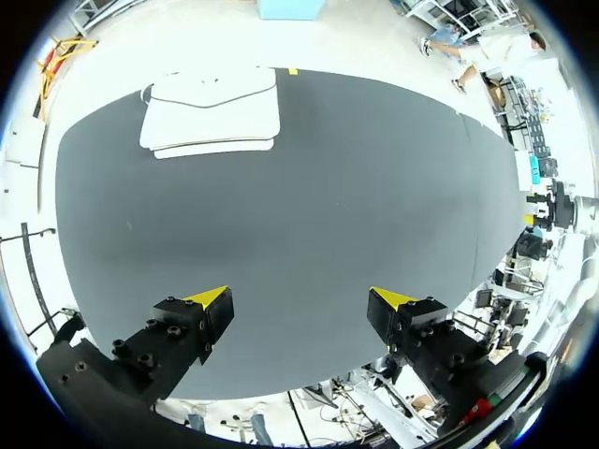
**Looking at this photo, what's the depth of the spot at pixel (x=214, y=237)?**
Around 11.5 inches

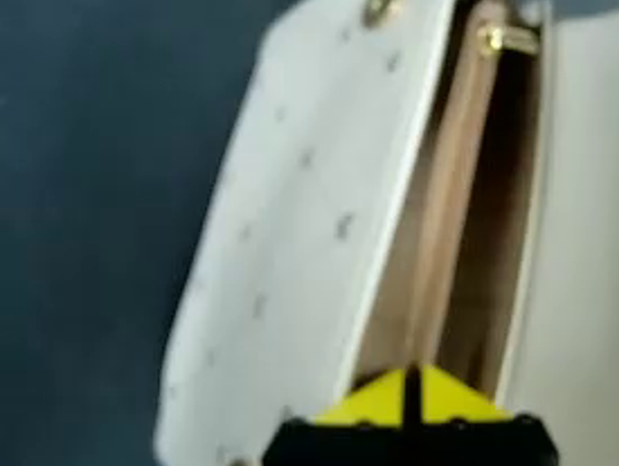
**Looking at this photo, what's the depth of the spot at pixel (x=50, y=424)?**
Around 7.8 inches

